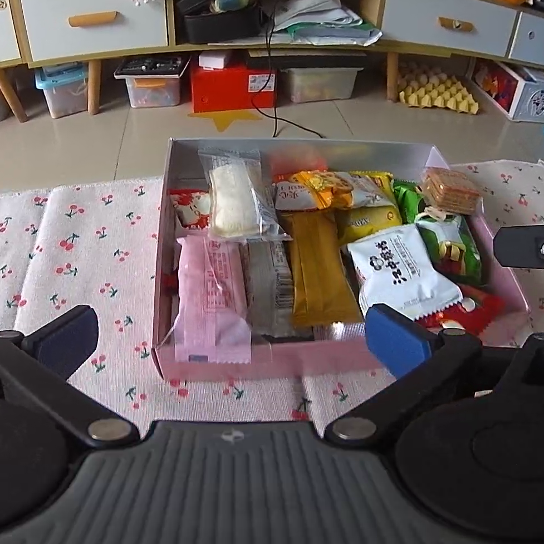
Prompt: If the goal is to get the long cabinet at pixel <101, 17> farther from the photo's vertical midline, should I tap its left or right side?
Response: right

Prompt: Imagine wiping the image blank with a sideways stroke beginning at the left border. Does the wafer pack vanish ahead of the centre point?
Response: no

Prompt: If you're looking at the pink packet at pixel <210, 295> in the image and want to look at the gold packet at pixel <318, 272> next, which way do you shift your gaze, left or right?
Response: right

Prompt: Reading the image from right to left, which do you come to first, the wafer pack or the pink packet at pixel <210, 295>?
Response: the wafer pack

